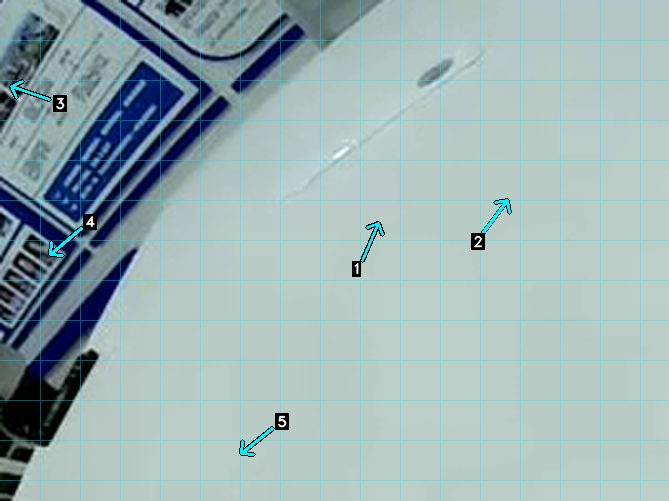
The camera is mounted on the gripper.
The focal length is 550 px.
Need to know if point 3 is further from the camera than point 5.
Yes.
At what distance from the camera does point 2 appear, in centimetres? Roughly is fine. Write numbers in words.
Twenty-six centimetres.
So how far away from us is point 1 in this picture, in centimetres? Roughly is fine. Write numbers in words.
Thirty-four centimetres.
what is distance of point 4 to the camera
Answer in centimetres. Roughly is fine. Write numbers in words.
Two hundred eighty-seven centimetres.
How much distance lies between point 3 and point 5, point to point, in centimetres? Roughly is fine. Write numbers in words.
Two hundred sixty-one centimetres.
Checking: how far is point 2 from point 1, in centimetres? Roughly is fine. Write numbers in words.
Ten centimetres.
